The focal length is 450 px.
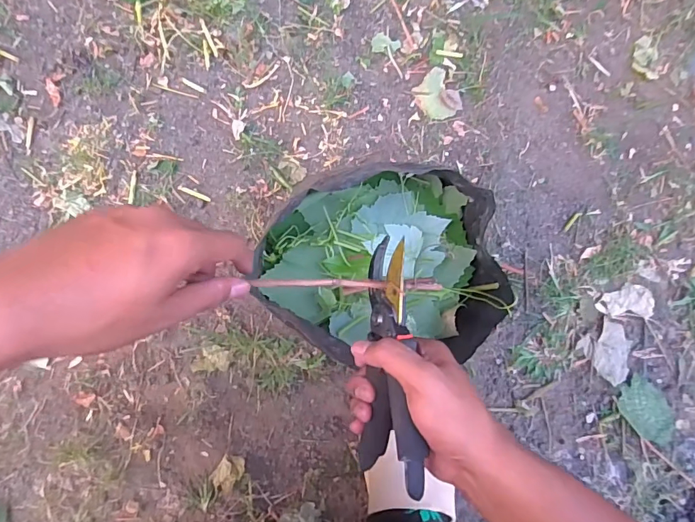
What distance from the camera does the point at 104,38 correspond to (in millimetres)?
654

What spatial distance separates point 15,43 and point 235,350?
0.54 metres

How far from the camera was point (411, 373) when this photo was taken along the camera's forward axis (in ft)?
1.07

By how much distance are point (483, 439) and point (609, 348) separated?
423 mm

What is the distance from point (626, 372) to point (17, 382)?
2.690 feet

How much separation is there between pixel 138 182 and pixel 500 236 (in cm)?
51.9

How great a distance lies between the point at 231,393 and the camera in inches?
23.93

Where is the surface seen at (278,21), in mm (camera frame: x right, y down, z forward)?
(-103, -355, 673)

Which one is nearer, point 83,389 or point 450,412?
point 450,412

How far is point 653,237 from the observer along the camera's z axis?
2.199 ft

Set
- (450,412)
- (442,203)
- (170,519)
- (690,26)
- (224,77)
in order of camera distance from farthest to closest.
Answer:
(690,26)
(224,77)
(170,519)
(442,203)
(450,412)

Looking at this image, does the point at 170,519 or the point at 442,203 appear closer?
the point at 442,203

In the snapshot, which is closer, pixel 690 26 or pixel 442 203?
pixel 442 203

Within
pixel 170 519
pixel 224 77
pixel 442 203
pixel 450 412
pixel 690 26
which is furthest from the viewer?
pixel 690 26

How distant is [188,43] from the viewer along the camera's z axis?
2.167ft

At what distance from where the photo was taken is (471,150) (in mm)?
671

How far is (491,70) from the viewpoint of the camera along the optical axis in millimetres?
691

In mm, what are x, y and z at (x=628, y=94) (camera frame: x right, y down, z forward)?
(442, -262, 712)

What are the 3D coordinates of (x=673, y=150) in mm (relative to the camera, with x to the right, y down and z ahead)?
(506, -170, 701)

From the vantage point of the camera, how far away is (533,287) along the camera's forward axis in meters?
0.64

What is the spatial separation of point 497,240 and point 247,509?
0.49 meters

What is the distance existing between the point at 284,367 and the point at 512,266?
1.150 ft

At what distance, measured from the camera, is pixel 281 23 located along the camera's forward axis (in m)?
0.67
